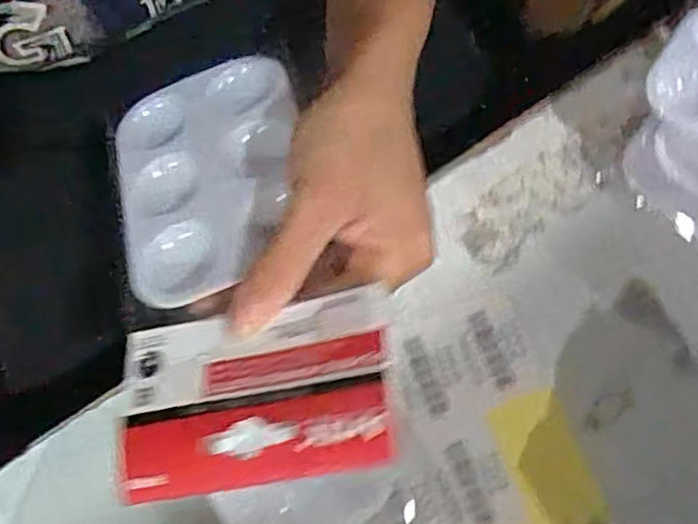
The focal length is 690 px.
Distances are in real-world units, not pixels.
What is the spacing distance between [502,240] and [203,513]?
0.23 metres

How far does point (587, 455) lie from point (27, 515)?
0.30 meters

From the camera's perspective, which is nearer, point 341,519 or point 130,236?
point 130,236

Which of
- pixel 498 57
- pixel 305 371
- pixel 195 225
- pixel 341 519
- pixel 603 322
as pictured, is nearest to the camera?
pixel 305 371

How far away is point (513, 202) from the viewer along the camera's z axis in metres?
0.41

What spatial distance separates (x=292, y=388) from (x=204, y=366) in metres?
0.04

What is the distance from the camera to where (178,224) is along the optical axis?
0.28 metres

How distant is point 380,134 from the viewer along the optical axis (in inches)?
10.15

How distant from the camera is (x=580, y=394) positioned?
390 millimetres

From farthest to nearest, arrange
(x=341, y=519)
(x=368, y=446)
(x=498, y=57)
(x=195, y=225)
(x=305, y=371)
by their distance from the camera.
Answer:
(x=498, y=57) → (x=341, y=519) → (x=195, y=225) → (x=305, y=371) → (x=368, y=446)

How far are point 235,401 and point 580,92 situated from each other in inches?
12.19

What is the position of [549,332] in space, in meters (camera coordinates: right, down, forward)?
(0.112, 0.039, 0.396)

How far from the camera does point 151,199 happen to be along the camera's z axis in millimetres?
293

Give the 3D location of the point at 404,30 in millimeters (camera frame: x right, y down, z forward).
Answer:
(23, -95, 281)

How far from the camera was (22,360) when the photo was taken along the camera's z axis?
468 mm

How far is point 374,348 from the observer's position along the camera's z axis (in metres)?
0.23

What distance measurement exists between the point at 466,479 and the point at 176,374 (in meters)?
0.19

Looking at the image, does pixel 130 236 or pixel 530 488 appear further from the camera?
pixel 530 488

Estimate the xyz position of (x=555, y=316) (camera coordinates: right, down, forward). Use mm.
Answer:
(116, 30, 398)

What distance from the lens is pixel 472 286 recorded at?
404mm

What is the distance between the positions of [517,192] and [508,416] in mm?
129

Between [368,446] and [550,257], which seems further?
[550,257]

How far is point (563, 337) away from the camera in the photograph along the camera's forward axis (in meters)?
0.40
